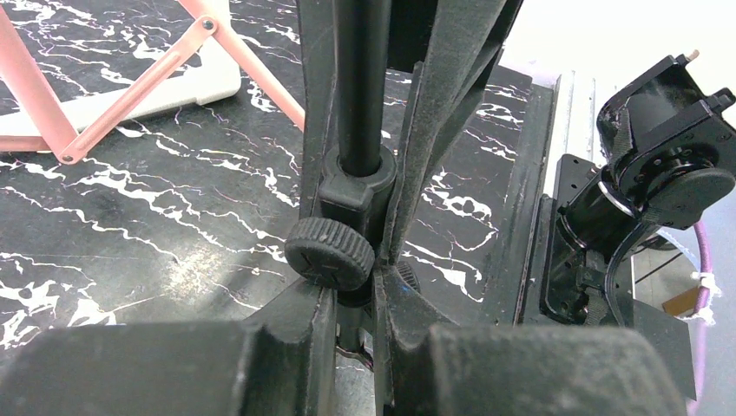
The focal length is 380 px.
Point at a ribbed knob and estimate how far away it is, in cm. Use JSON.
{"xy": [329, 254], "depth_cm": 8.6}
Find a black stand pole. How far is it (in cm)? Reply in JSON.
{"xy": [360, 79], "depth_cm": 7.2}
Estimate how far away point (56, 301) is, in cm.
24.0
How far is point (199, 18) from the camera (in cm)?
22.1
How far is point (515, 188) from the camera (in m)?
0.372
